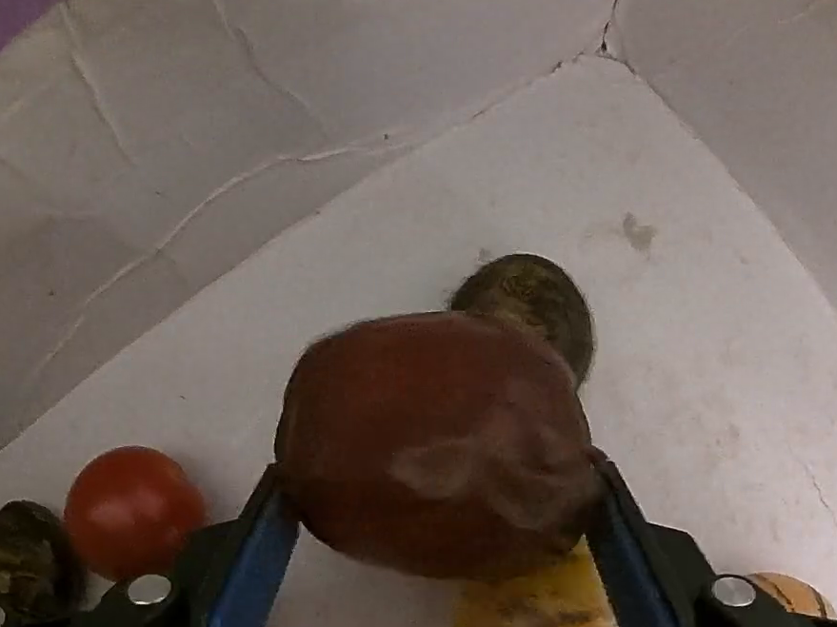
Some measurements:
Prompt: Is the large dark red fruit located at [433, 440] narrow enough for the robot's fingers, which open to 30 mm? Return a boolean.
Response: False

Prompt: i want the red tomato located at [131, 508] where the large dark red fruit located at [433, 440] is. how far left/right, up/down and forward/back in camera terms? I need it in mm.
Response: right by 77, up by 27, back by 32

